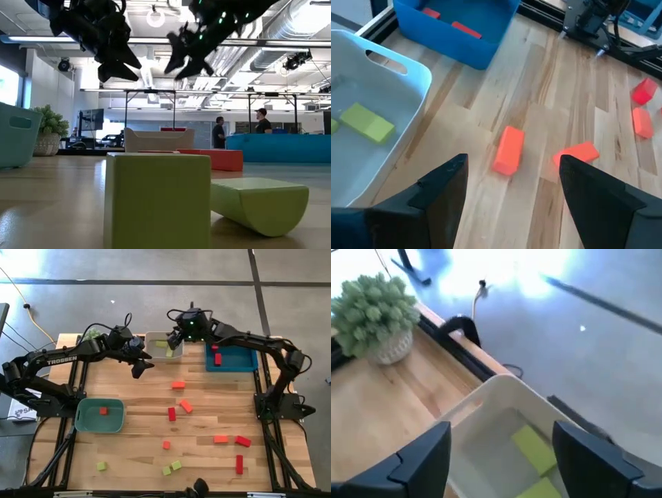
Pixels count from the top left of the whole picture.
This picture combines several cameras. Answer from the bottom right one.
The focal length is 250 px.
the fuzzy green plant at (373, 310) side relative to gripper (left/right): Left
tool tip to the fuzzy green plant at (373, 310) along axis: 28.9 centimeters
